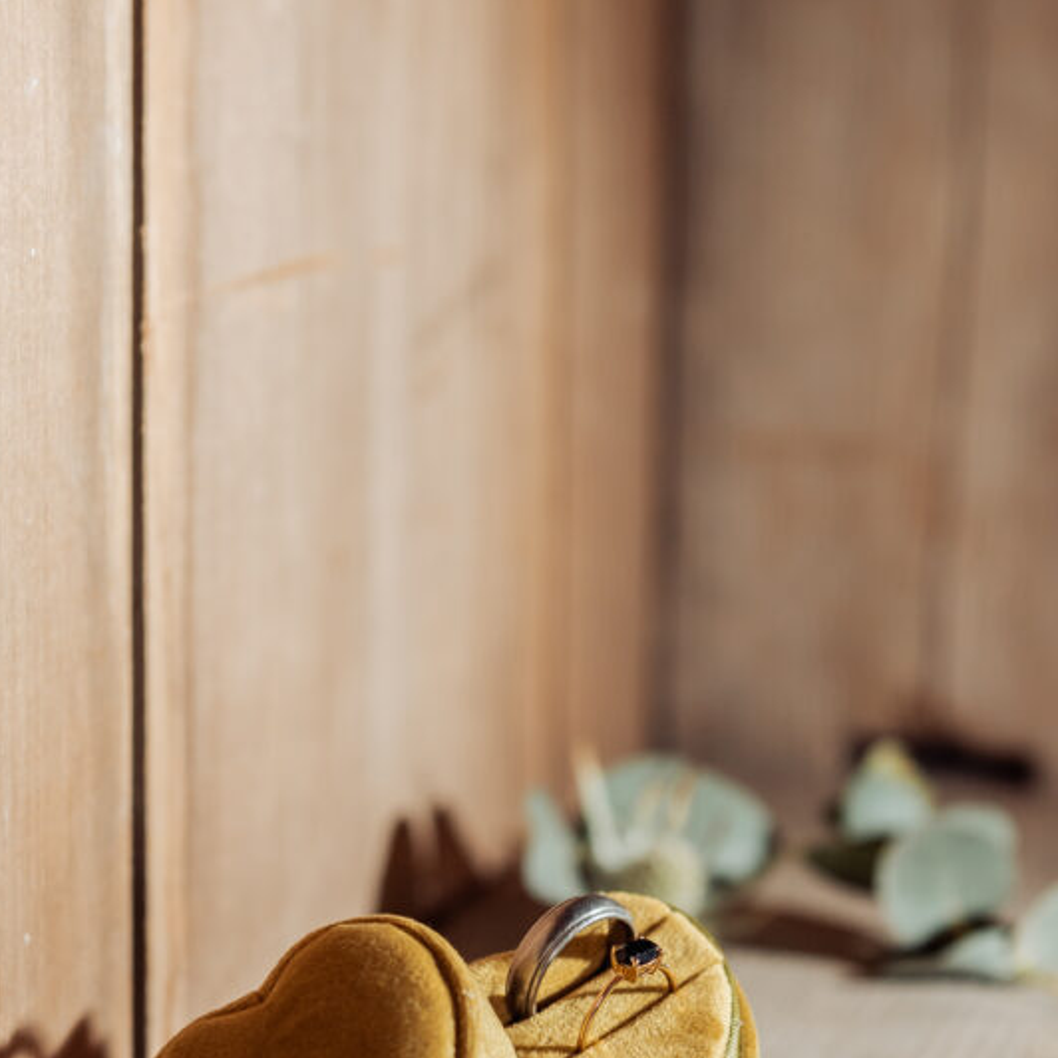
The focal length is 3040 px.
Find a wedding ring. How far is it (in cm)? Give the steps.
Pixel: (561, 937)
Edges: (508, 975), (649, 935)
Size in the image = √((649 - 508)² + (975 - 935)²) = 147 px
True size ≈ 2.3 cm
Depth = focal length × true size / size in the image = 3040 × 2.3 / 147 = 47.6 cm
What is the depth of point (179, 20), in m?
0.490
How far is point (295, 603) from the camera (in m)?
0.557
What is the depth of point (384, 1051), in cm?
43.0
